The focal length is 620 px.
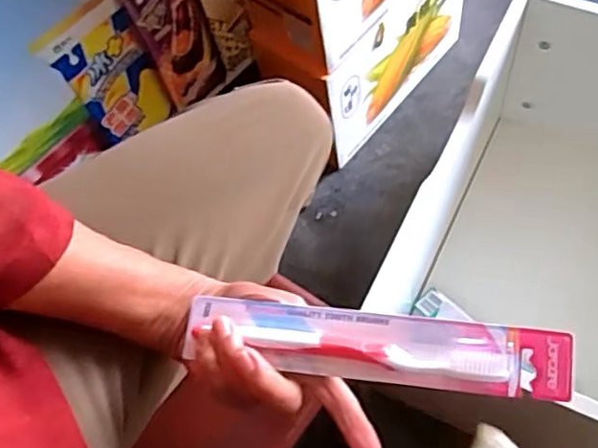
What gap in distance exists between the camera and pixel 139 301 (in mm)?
404

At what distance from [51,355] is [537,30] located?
2.191ft

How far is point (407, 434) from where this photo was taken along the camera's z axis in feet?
2.602

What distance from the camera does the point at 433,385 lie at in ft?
1.205

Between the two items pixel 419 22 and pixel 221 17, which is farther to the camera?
pixel 419 22

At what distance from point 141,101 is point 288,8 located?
0.685ft

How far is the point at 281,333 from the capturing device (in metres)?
0.386

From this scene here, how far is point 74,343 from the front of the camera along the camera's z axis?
413 millimetres

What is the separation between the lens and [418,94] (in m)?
1.014

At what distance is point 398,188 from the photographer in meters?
0.943

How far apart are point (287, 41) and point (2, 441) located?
0.575m

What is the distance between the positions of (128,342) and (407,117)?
0.700 meters

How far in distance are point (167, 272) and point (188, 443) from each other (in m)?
0.131

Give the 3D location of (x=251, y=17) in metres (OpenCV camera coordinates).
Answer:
(-0.062, -0.269, 0.814)

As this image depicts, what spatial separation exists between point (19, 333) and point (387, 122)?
2.365 ft

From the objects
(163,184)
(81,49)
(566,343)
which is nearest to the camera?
(566,343)

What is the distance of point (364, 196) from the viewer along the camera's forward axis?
0.950m

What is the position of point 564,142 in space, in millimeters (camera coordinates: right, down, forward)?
(395, -121, 895)

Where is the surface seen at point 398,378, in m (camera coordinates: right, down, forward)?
(0.060, 0.093, 0.373)

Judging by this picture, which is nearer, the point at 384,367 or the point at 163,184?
the point at 384,367

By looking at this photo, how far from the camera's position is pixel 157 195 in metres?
0.478

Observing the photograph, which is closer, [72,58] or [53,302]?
[53,302]

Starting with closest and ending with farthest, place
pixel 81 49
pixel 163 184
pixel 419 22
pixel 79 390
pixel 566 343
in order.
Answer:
pixel 566 343 → pixel 79 390 → pixel 163 184 → pixel 81 49 → pixel 419 22
